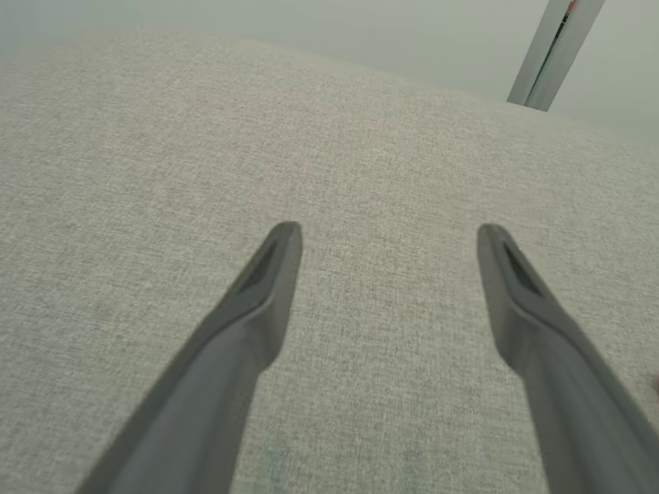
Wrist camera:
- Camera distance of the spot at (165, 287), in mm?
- Approximately 197 millimetres.
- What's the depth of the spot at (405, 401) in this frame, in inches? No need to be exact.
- That's 7 inches.
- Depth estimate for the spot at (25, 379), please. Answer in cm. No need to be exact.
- The spot at (25, 379) sits about 17 centimetres away.
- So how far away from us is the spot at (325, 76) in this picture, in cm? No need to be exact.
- It's roughly 37 centimetres from the lens.
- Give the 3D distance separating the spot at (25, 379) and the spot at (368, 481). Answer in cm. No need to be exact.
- They're about 13 centimetres apart.
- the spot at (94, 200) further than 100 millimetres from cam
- Yep.
